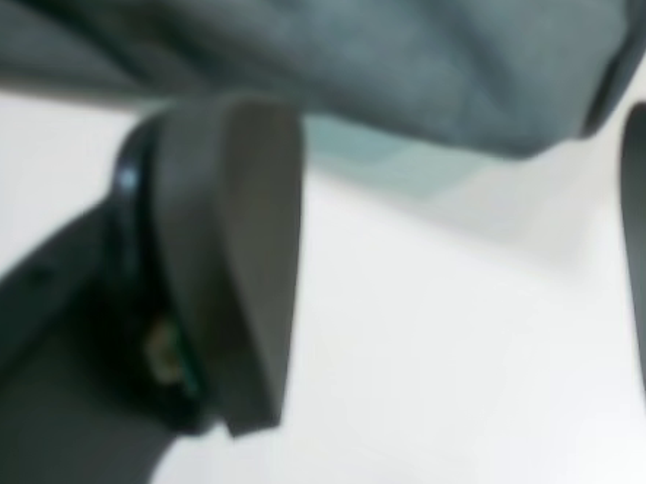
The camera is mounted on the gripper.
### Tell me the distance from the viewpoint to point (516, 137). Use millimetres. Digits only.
181

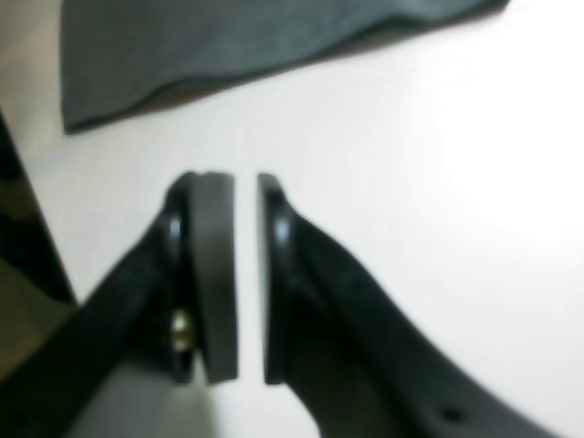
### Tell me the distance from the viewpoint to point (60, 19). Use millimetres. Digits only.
217

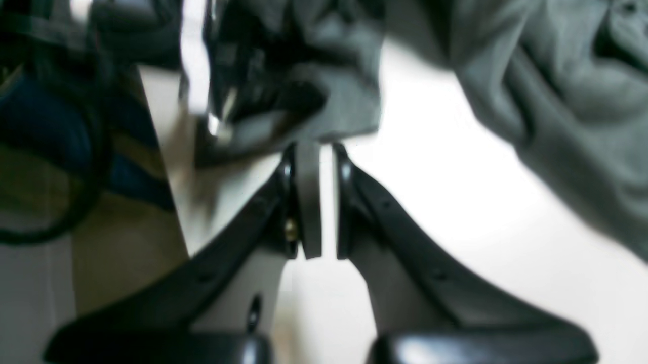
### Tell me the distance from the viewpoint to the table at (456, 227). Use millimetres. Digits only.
186

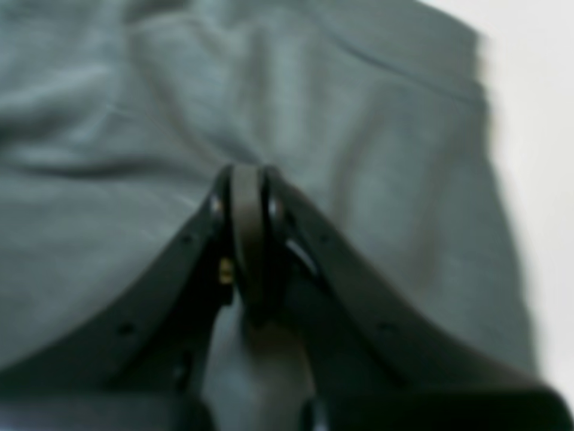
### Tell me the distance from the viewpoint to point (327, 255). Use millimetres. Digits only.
77

